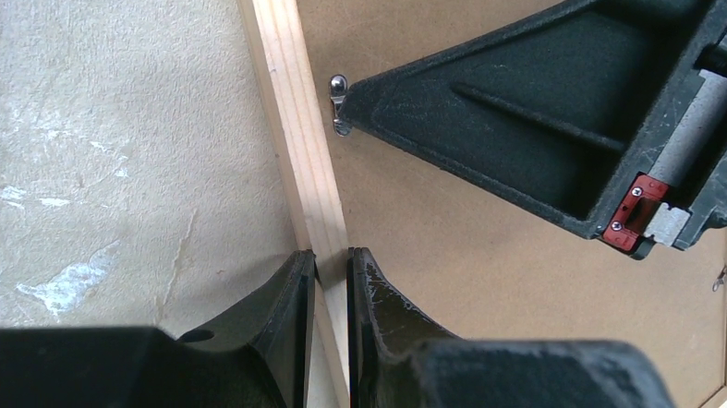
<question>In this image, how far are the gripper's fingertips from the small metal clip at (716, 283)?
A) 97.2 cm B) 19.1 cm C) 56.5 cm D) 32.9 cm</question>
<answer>D</answer>
